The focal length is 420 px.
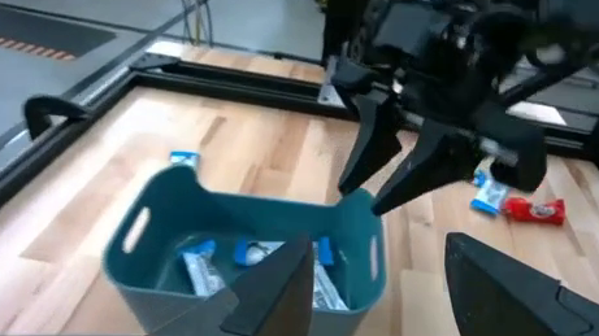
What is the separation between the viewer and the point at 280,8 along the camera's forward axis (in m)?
3.756

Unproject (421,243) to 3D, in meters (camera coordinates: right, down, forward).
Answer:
(0.134, 0.082, 0.447)

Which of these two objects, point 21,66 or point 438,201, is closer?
point 438,201

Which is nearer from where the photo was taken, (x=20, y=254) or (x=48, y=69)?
(x=20, y=254)

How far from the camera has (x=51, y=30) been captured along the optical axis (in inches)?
112.62

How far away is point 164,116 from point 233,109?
3.77 inches

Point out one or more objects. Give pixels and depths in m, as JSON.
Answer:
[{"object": "teal basket", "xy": [248, 251], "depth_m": 0.406}]

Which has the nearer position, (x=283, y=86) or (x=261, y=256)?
(x=261, y=256)

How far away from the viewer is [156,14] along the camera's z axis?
327.2 cm

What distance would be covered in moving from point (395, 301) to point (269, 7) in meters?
3.714

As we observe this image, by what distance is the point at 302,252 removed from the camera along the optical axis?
92 millimetres

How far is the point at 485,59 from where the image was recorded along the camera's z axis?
285 millimetres

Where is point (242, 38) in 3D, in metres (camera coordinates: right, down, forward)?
(-0.404, -0.937, 3.112)

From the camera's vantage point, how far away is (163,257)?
0.390 metres

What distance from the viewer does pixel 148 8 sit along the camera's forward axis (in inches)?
132.96

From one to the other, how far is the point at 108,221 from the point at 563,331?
1.472 ft

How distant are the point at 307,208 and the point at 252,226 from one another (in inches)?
2.27

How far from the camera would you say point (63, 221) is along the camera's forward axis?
43.5cm
